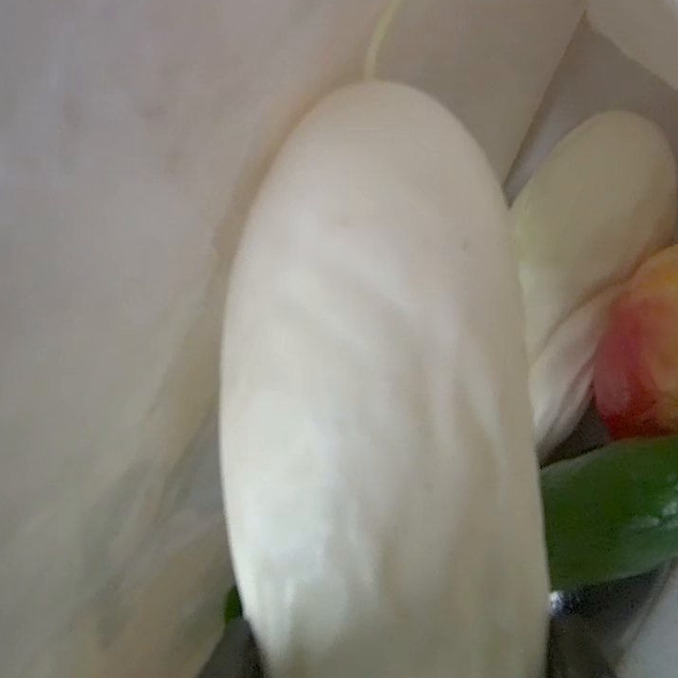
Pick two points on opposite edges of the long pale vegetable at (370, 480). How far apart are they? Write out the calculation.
Physical size ≈ 4.0 cm
Edges: (222, 494), (538, 466)
Size in the image = sqrt((538 - 222)^2 + (494 - 466)^2) = 317 px
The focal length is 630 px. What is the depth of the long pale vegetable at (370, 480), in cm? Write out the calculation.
Distance = focal length * physical size / size in the image = 630 * 4.0 / 317 = 7.9 cm
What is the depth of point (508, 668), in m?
0.074
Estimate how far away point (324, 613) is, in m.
0.073
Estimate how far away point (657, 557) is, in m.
0.138
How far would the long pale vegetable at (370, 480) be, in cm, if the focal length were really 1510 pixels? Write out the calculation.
Distance = focal length * physical size / size in the image = 1510 * 4.0 / 317 = 19.1 cm
